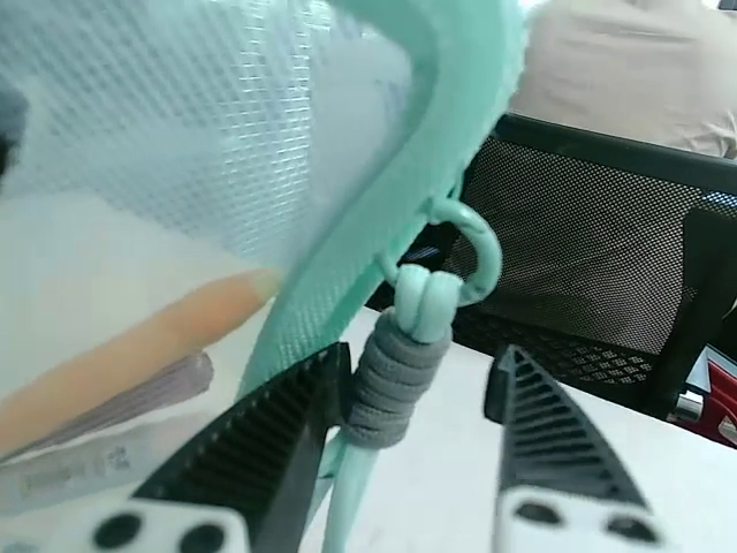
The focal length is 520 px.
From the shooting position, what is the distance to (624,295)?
0.62 meters

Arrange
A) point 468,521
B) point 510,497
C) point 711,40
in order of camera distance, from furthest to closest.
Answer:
point 711,40
point 468,521
point 510,497

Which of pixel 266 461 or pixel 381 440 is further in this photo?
pixel 381 440

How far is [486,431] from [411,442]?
0.06 meters

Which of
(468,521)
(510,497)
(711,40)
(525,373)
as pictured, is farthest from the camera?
(711,40)

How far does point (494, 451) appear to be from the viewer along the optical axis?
15.51 inches

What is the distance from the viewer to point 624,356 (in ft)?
2.13

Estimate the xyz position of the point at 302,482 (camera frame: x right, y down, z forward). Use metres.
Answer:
(-0.012, 0.040, 0.100)

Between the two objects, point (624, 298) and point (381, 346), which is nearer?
point (381, 346)

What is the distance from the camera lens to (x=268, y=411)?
101 millimetres

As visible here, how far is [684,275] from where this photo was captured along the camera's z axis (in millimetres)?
585

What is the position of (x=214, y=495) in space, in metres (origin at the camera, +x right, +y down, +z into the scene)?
(-0.023, 0.035, 0.080)

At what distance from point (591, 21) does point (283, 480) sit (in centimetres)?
71.6

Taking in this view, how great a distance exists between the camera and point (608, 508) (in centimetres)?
8.0

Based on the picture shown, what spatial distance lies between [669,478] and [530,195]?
13.76 inches

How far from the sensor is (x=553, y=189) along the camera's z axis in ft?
2.04

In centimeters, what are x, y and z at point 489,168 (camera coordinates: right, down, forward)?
(15.6, -12.5, 64.7)

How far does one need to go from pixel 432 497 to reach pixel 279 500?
0.30 m

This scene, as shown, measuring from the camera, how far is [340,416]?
0.12 m

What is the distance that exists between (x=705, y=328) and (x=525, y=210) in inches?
9.52

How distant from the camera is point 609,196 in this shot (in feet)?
1.94

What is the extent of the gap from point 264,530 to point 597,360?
2.189 feet

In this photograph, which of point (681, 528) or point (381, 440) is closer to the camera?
point (381, 440)
